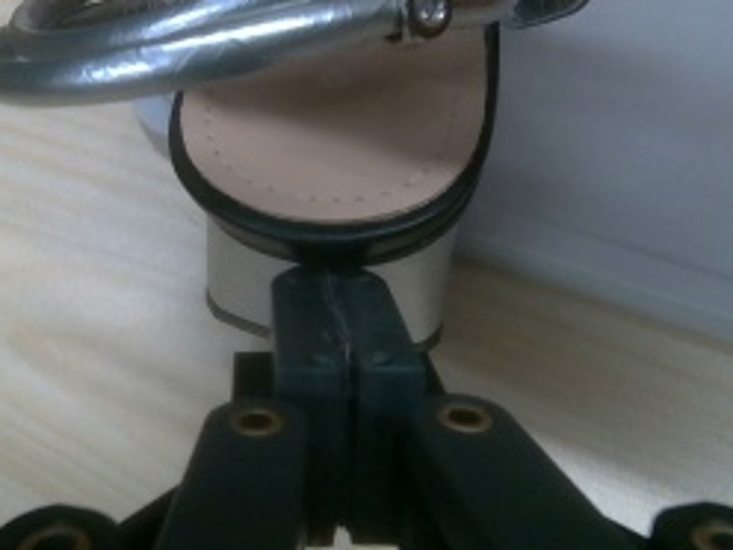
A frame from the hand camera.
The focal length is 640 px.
Find which of the silver-strapped sandal located at (335, 140) and the spot at pixel (675, 235) lies farther from the camera.

spot at pixel (675, 235)

Distance of the spot at pixel (613, 418) from camera < 8.5 inches?

yes

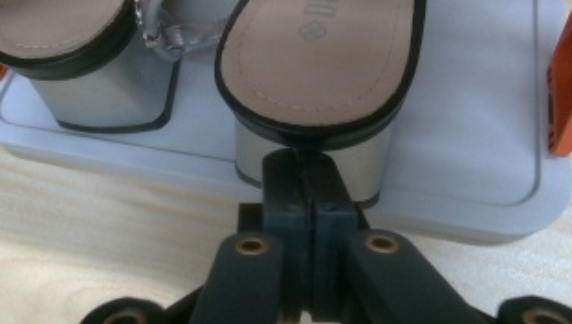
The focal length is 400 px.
Find which of the spot at pixel (116, 68) and the spot at pixel (341, 301) lies farther from the camera.

spot at pixel (116, 68)

Distance of the spot at pixel (4, 246) from camera < 4.7 inches?

no

